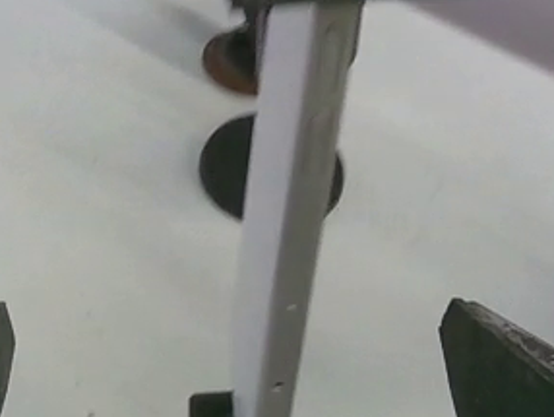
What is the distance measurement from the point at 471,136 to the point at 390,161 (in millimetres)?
85

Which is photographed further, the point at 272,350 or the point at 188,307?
the point at 188,307

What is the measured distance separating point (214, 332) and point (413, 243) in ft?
0.56

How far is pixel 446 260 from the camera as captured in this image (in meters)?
0.56

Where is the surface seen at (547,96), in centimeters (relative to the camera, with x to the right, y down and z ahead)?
(24.8, -10.3, 71.0)

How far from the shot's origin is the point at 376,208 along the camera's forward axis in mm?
586

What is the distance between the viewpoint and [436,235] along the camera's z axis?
576 mm

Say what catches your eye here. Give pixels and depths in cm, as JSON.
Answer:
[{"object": "phone", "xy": [289, 251], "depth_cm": 13.9}]

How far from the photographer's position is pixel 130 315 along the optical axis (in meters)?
0.49

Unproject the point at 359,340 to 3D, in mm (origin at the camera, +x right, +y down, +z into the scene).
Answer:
(54, 87, 504)

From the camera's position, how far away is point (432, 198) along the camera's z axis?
60.1 centimetres

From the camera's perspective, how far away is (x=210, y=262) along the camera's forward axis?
53.0 centimetres

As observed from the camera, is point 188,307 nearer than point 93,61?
Yes

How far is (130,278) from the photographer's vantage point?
512 millimetres

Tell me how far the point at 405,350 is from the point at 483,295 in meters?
0.08

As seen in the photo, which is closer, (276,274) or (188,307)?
(276,274)

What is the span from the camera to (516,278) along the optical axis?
1.832 feet

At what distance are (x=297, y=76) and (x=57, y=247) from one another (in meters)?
0.42
